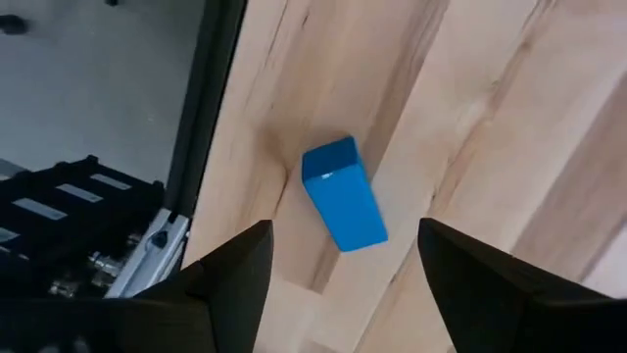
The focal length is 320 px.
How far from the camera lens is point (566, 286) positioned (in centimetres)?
6.1

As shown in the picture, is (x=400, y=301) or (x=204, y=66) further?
(x=400, y=301)

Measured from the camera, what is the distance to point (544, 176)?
0.17 meters

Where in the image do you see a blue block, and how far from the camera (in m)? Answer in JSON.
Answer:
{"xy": [342, 194], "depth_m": 0.164}

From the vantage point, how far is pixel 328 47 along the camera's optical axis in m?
0.16

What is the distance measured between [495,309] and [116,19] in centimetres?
84.3

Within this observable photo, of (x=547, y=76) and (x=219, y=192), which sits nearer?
(x=547, y=76)

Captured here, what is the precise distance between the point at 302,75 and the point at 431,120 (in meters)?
0.07

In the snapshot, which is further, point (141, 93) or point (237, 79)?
point (141, 93)

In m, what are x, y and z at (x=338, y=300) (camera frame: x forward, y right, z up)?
(0.204, 0.012, -0.079)

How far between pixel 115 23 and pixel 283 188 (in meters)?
0.72

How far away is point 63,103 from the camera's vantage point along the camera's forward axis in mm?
752

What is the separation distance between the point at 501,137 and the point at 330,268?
0.12 metres

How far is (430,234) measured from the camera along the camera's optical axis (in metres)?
0.10

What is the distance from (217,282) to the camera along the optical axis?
6.5 centimetres

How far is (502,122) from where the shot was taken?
0.528ft

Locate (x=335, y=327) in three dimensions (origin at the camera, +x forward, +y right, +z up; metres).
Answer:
(0.210, 0.010, -0.100)

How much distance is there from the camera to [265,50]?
16.7cm
